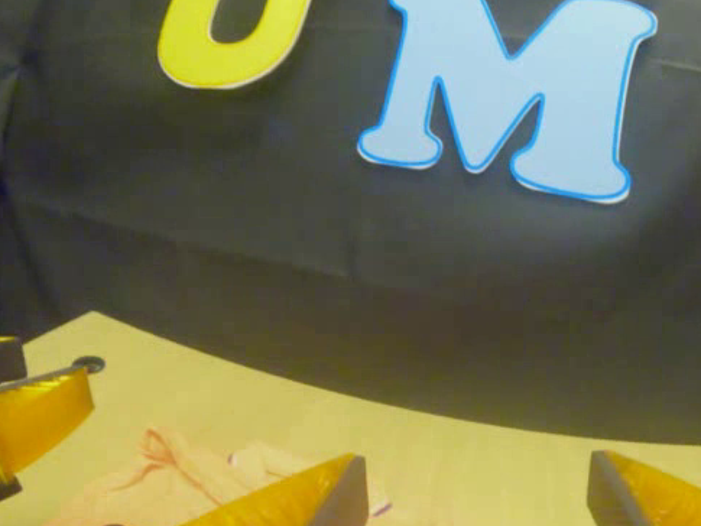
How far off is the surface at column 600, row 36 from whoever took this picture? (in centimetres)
44.1 cm

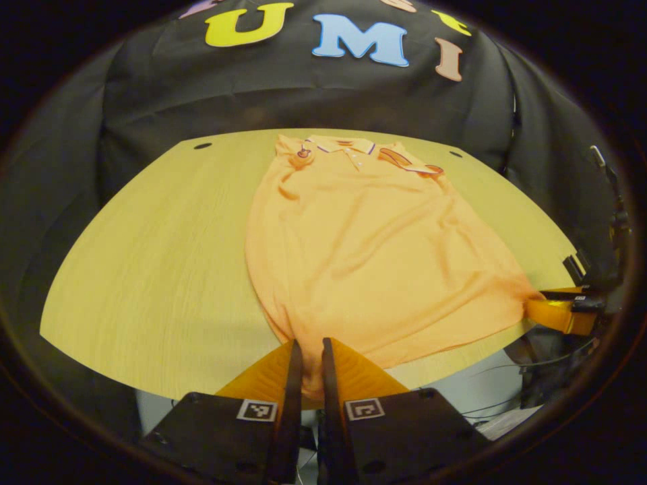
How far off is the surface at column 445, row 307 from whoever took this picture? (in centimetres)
18.1 cm

